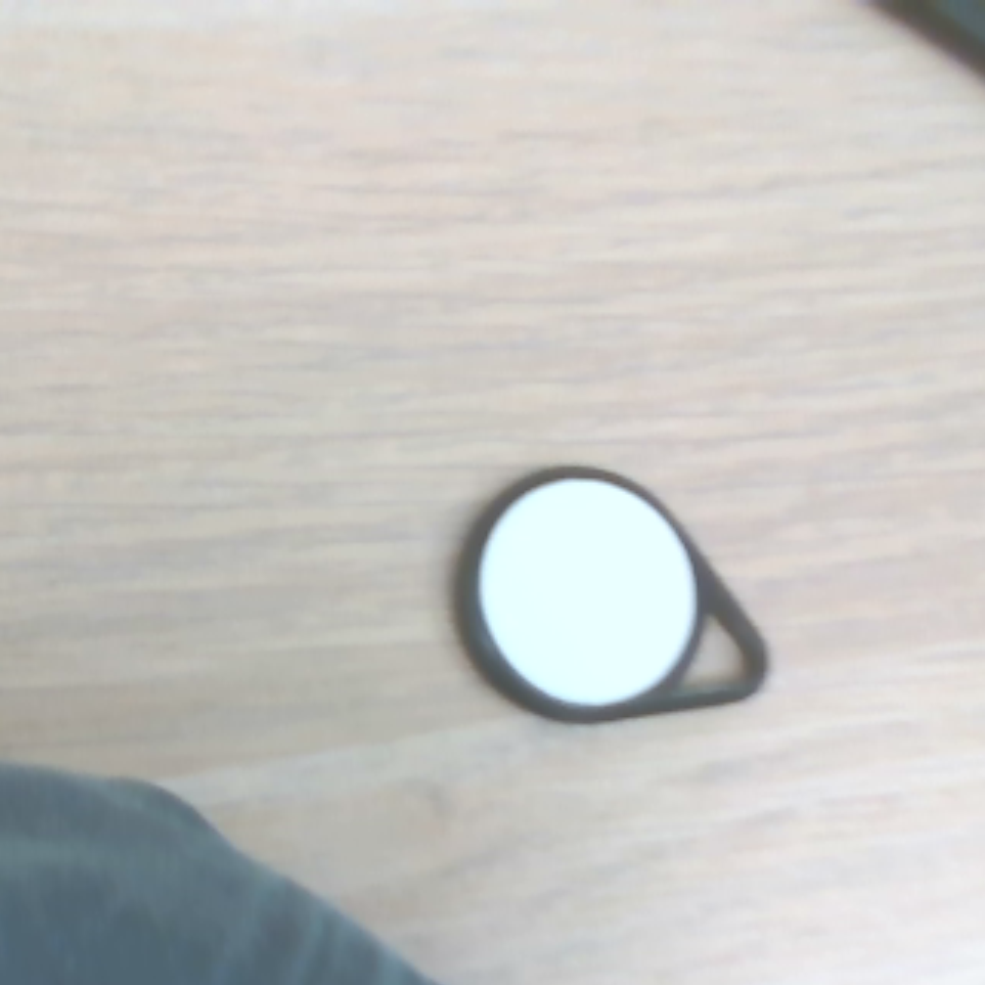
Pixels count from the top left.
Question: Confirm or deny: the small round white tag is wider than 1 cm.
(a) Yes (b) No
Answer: (a) Yes

